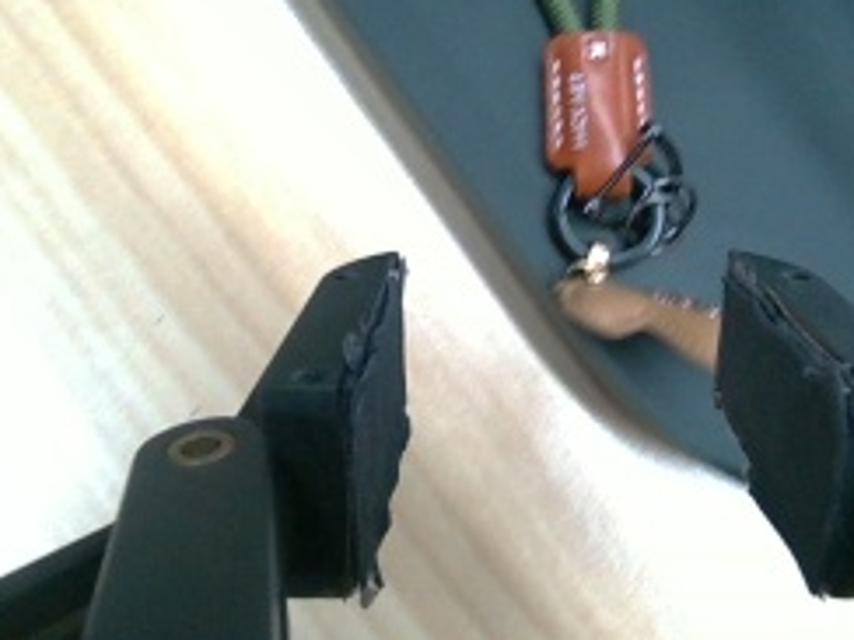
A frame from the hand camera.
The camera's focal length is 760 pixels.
Operator: The length of the brown leather tag is what, in m? Tell me briefly.
Robot: Looks like 0.041 m.
Operator: is the brown leather tag over 0.014 m wide
Reply YES or NO.
Robot: YES.
